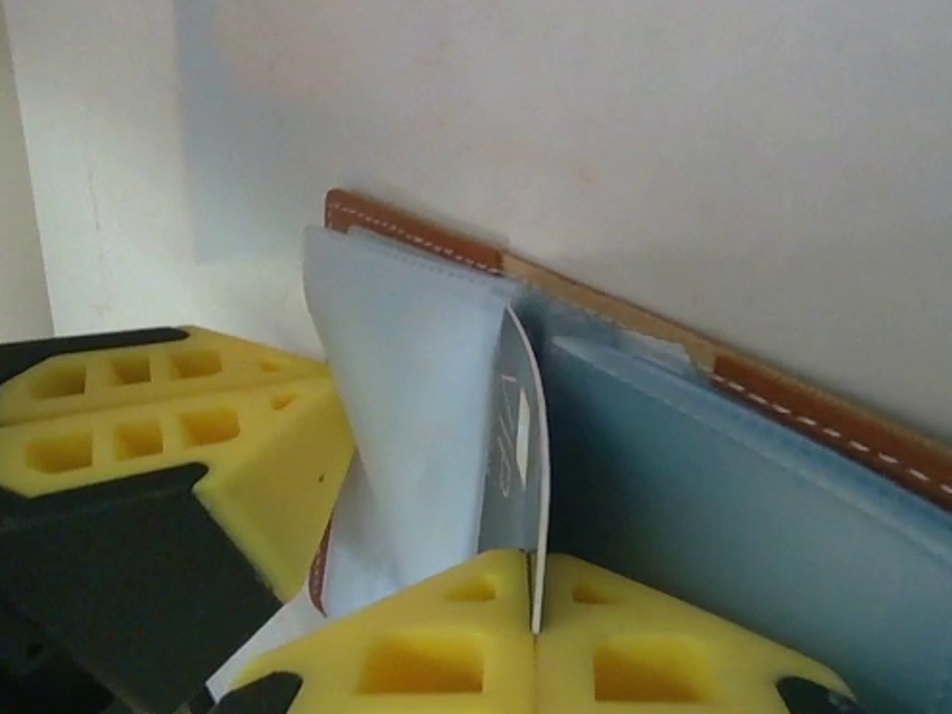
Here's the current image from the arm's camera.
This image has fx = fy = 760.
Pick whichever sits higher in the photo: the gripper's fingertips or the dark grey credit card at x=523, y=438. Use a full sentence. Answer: In the photo, the dark grey credit card at x=523, y=438 appears higher than the gripper's fingertips.
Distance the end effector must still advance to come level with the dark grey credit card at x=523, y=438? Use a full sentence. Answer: The approach-axis offset between the TCP and the dark grey credit card at x=523, y=438 is 0.9 in.
